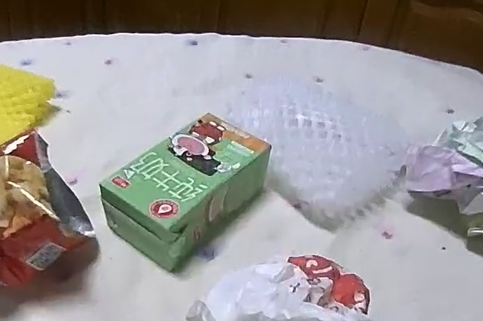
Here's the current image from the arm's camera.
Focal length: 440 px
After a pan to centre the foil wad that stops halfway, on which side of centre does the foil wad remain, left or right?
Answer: right
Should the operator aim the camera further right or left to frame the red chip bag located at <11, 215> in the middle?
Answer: left
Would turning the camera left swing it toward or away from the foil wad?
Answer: away from
